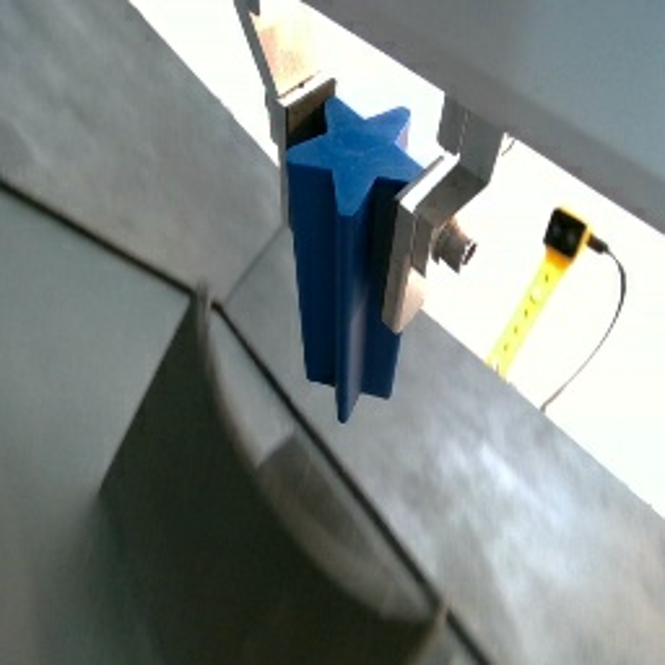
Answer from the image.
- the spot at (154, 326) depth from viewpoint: 33 centimeters
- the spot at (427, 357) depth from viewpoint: 45 centimeters
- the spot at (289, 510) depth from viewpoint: 12 centimeters
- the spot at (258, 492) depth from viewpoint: 12 centimeters
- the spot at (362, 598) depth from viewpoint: 10 centimeters
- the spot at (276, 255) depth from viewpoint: 56 centimeters
